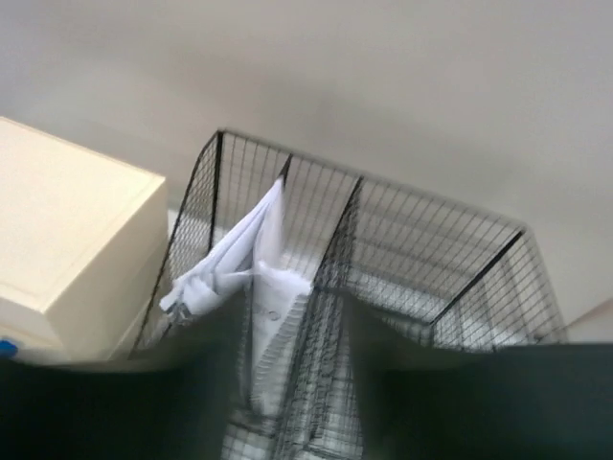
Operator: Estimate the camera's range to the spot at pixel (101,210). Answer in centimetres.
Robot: 34.1 cm
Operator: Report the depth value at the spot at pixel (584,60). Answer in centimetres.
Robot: 38.4 cm
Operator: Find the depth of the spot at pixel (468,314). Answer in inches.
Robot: 25.2 in
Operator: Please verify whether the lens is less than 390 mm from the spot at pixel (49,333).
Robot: yes
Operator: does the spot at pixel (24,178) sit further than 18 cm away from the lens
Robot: yes
